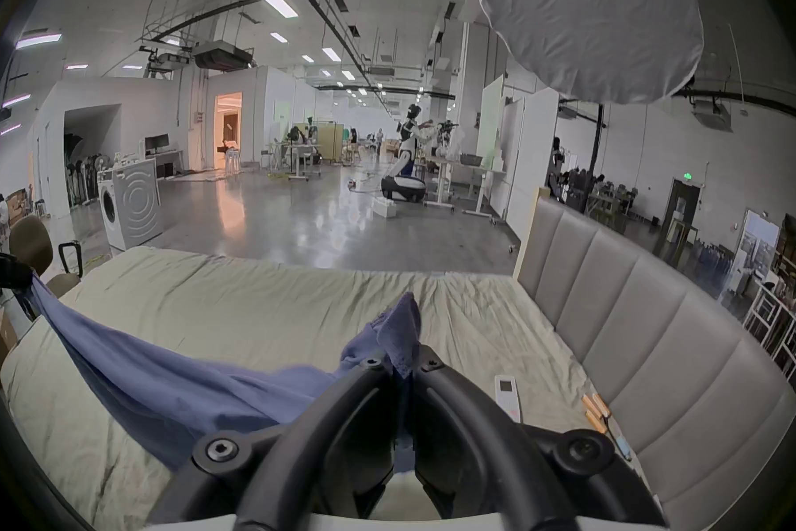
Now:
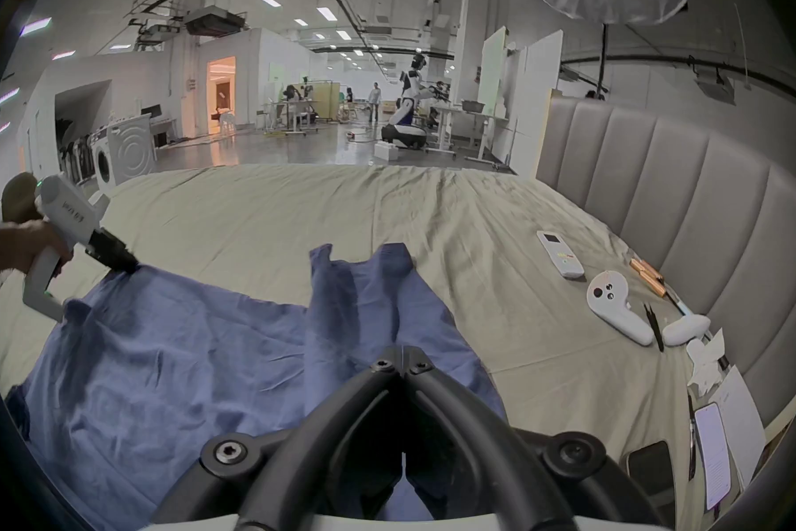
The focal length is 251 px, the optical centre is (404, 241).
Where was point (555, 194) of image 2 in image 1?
[531, 307]
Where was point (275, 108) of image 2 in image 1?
[280, 148]
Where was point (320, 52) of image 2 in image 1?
[326, 90]
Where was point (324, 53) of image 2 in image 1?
[329, 91]
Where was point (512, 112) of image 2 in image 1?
[509, 165]
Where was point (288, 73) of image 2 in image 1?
[293, 111]
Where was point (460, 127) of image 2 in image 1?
[459, 174]
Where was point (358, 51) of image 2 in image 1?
[362, 90]
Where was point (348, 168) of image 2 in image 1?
[337, 280]
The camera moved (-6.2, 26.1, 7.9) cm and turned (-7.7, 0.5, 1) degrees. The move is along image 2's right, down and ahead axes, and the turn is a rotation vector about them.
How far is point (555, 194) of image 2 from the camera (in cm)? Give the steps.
In image 1: (531, 307)
Lens distortion: too large to triangulate
Depth by eye: about 71.5 cm
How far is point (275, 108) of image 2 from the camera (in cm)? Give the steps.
In image 1: (280, 148)
Lens distortion: too large to triangulate
Depth by eye: about 527.9 cm
